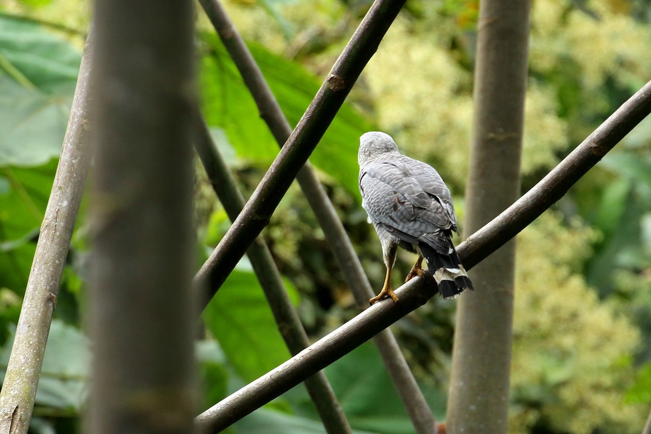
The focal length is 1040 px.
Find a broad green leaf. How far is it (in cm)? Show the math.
Location: (292, 103)
Opposite edges: (201, 69), (356, 156)
Size in pixels = sqrt((356 - 201)**2 + (156 - 69)**2) = 178 px
True size ~ 42.1 cm
Distance from the camera = focal length * true size / size in pixels = 1040 * 42.1 / 178 = 246.0 cm
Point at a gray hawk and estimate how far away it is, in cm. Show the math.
Location: (409, 214)
Opposite edges: (370, 131), (451, 297)
Size in pixels = sqrt((451 - 370)**2 + (297 - 131)**2) = 185 px
True size ~ 32.0 cm
Distance from the camera = focal length * true size / size in pixels = 1040 * 32.0 / 185 = 179.9 cm
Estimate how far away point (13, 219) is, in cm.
265.1
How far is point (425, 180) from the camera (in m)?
1.856
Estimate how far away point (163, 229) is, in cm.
93.0
